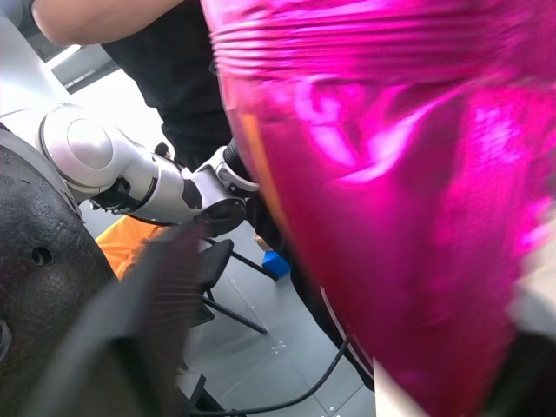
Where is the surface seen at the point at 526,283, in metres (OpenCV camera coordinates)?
(0.080, 0.024, 0.108)

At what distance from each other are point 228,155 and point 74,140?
16.1 centimetres

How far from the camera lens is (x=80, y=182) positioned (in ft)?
0.84

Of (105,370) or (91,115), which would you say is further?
(91,115)

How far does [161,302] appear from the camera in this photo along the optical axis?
73mm

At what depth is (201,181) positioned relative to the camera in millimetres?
389

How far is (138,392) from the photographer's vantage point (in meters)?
0.06

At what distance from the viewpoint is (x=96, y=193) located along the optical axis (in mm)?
277

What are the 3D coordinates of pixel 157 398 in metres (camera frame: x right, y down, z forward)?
(-0.023, 0.037, 0.065)

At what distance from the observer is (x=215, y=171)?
1.290 ft

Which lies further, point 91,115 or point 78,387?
point 91,115

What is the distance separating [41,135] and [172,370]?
0.24 meters

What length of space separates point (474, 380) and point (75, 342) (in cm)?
7.2

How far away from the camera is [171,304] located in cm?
7.6

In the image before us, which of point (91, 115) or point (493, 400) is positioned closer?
point (493, 400)

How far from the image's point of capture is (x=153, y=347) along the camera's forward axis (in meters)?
0.07

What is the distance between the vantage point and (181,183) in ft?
1.19

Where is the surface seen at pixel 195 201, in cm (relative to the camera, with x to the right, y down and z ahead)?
(-9.0, -0.7, 38.0)

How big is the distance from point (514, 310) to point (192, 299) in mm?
68
